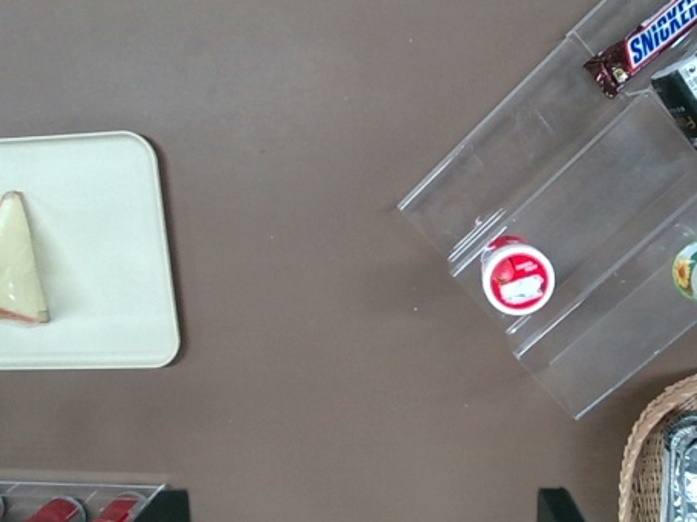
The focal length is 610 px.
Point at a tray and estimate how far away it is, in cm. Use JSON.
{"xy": [92, 190], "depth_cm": 61.6}
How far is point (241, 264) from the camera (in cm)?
62.1
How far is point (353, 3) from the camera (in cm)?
55.8
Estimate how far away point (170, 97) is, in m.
0.592
